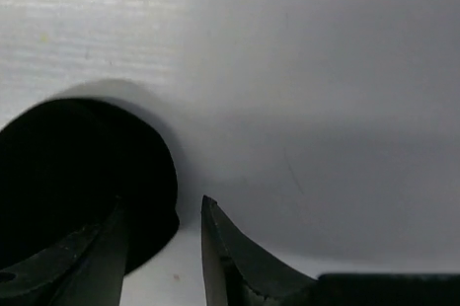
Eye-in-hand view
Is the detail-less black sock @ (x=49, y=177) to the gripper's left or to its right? For the detail-less black sock @ (x=49, y=177), it's left.
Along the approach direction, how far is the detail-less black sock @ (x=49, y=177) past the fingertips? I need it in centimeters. 1.7 cm or so.
